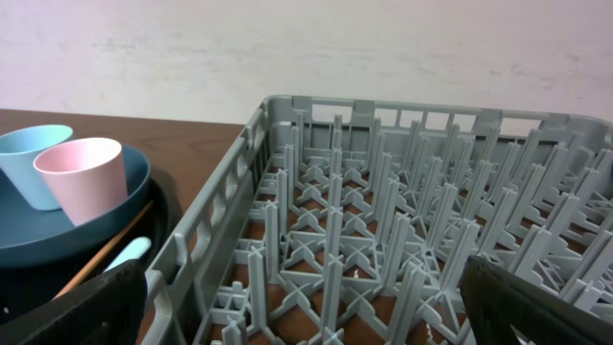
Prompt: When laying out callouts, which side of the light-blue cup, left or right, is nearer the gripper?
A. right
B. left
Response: A

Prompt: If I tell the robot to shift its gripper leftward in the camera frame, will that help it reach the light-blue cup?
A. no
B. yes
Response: B

